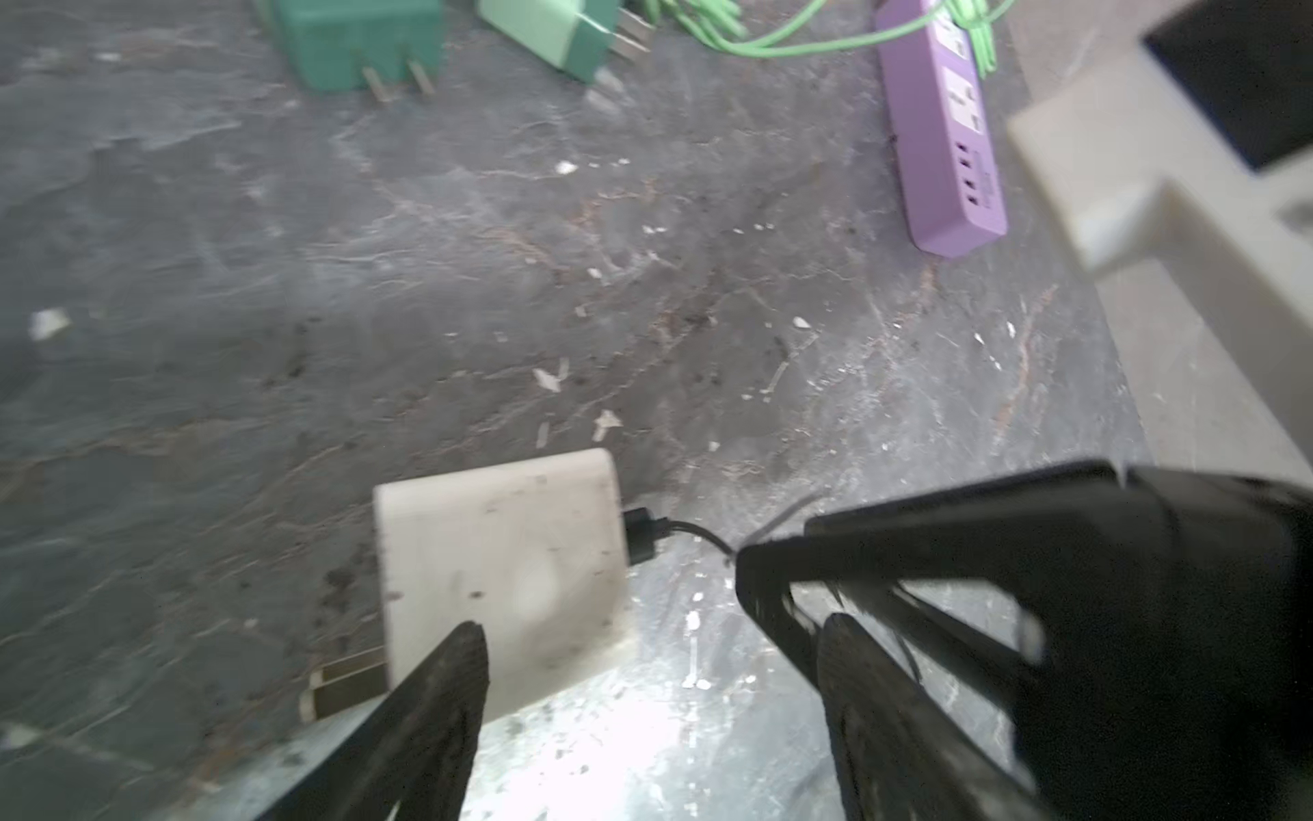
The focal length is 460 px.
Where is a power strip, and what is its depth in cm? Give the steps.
Position in the image: (932, 83)
Endpoints: (896, 144), (987, 126)
Apparent span = √((987 − 896)² + (144 − 126)²) = 93 px
Real span ≈ 5.8 cm
Distance = focal length × real span ÷ apparent span = 460 × 5.8 ÷ 93 = 28.7 cm
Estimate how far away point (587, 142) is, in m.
0.178
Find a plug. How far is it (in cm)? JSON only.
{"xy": [567, 32], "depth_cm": 16.0}
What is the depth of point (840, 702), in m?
0.087
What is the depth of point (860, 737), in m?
0.080
